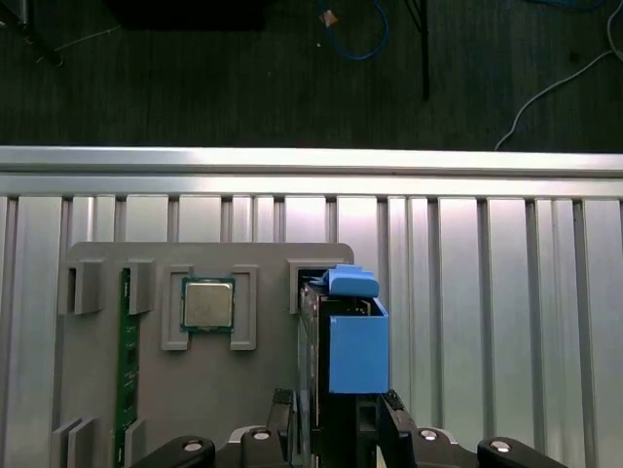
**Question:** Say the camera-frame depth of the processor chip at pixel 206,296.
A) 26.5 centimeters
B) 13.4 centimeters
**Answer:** A) 26.5 centimeters

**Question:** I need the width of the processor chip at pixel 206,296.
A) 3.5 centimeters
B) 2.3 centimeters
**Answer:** A) 3.5 centimeters

